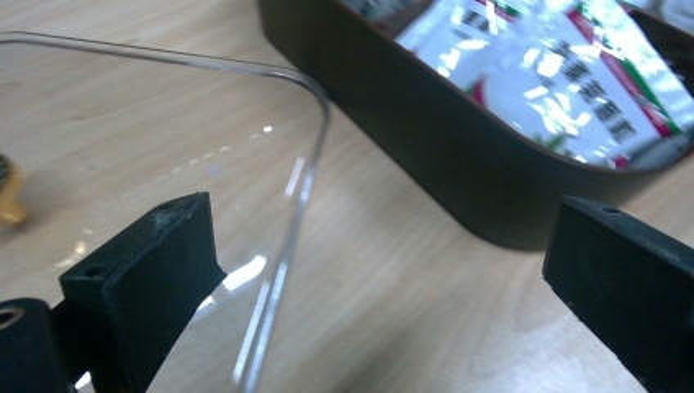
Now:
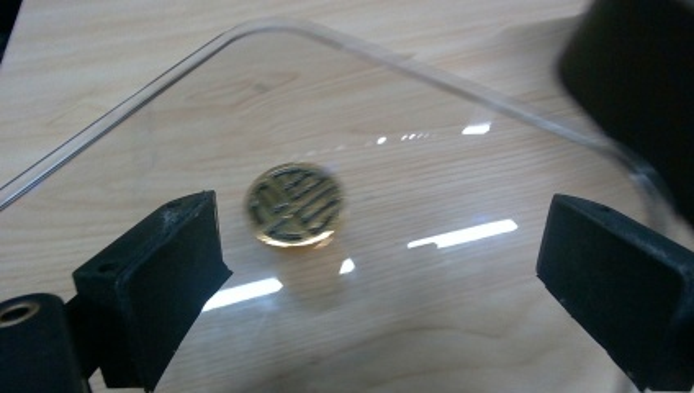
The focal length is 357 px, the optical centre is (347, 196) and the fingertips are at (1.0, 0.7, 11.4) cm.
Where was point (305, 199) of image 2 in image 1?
out of view
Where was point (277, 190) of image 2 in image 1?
out of view
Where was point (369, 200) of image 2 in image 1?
[89, 171]
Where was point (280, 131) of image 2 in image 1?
[2, 136]
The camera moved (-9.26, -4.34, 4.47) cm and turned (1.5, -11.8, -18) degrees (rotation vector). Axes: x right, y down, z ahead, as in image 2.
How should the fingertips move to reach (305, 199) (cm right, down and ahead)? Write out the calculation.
Match in image 1: out of view, so can't triangulate
Estimated depth ≈ 11.9 cm
Right of the camera = (x - centre x) × depth / focal length = (305 - 347) × 11.9 / 357 = -1.4 cm
Down from the camera = (y - centre y) × depth / focal length = (199 - 196) × 11.9 / 357 = 0.1 cm
Offset = (right, down, depth) - fingertips = (-1.4, 0.1, 11.9) - (1.0, 0.7, 11.4) = (-2.4, -0.6, 0.5) cm
Between the fingers? maybe
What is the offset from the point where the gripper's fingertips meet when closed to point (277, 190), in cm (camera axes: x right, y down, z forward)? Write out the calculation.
Match in image 1: out of view, so can't triangulate
Estimated depth ≈ 12.0 cm
Right of the camera = (x - centre x) × depth / focal length = (277 - 347) × 12.0 / 357 = -2.4 cm
Down from the camera = (y - centre y) × depth / focal length = (190 - 196) × 12.0 / 357 = -0.2 cm
Offset = (right, down, depth) - fingertips = (-2.4, -0.2, 12.0) - (1.0, 0.7, 11.4) = (-3.4, -0.9, 0.6) cm
Between the fingers? maybe
